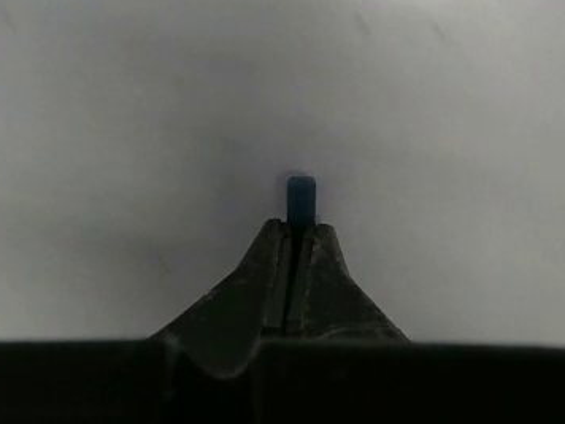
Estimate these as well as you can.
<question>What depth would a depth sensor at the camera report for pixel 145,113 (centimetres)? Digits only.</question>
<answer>14.7</answer>
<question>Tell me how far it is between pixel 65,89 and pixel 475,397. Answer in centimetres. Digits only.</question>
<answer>13.3</answer>
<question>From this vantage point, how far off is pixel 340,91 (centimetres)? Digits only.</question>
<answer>14.6</answer>
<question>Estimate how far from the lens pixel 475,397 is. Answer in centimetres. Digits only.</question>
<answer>3.3</answer>
